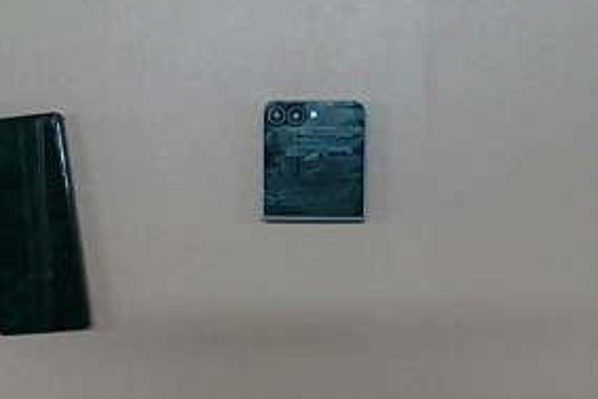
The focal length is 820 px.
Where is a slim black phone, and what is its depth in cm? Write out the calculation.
Pixel: (17, 153)
Endpoints: (12, 118), (41, 331)
Size in pixels = √((41 − 12)² + (331 − 118)²) = 215 px
Physical size ≈ 15.4 cm
Depth = focal length × physical size ÷ size in pixels = 820 × 15.4 ÷ 215 = 58.7 cm
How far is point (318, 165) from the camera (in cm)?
57.1
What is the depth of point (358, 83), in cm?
56.4
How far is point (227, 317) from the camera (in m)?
0.60
